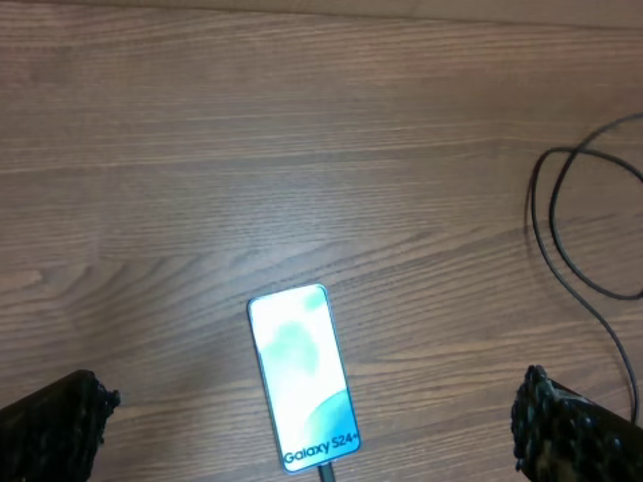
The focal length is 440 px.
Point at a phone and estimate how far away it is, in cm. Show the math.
Position in the image: (312, 415)
Endpoints: (266, 386), (343, 369)
Apparent size = √((343 − 266)² + (386 − 369)²) = 79 px
True size ≈ 7.3 cm
Depth = focal length × true size ÷ apparent size = 440 × 7.3 ÷ 79 = 40.7 cm
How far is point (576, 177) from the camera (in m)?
0.53
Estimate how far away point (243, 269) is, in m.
0.41
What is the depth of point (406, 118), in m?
0.48
